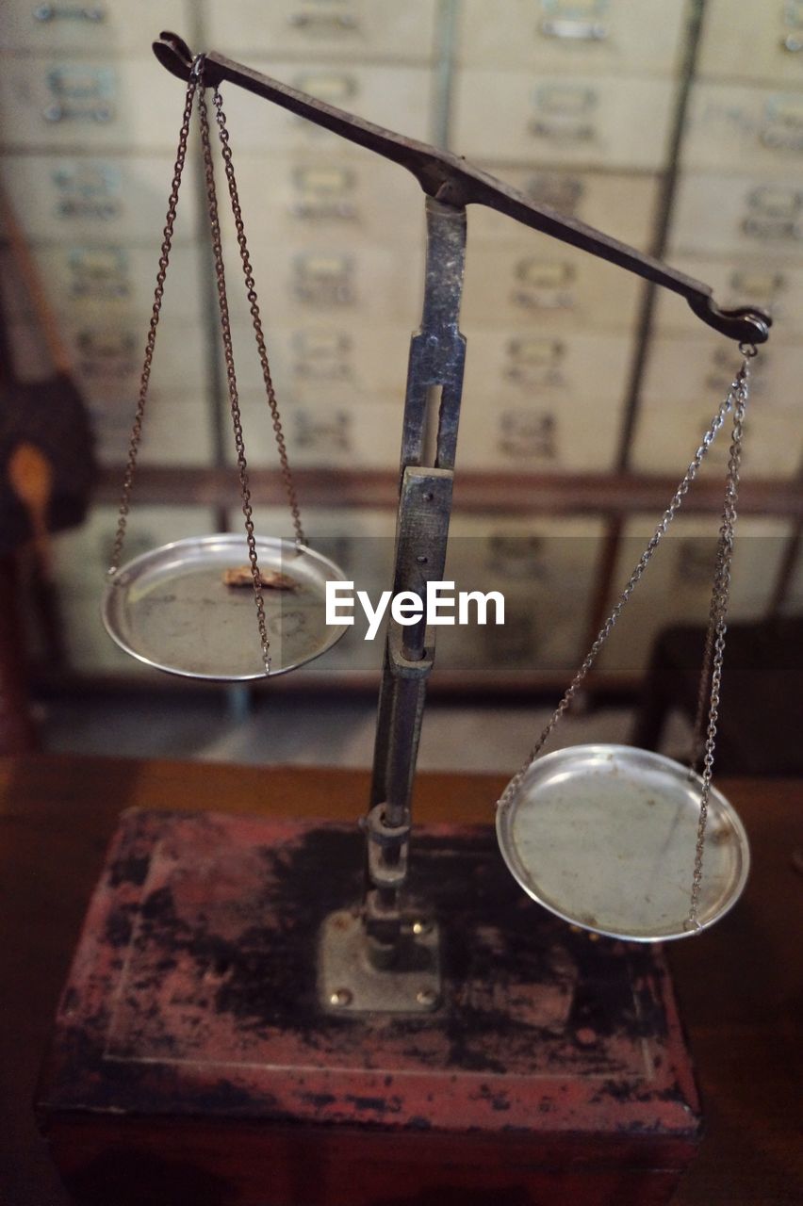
(1) How far is the metal bracket @ (375, 981) away from the hanging chain @ (232, 370)? In cm, please. Round it. Format: JSON
Solution: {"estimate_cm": 23}
(2) What distance separates the metal scale pan @ (620, 842) from the camera? In cm, please. Round it. Format: JSON
Solution: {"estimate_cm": 54}
(3) I want the one farther from the camera, the metal bracket or the hanging chain @ (232, 370). Format: JSON
Solution: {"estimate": "metal bracket"}
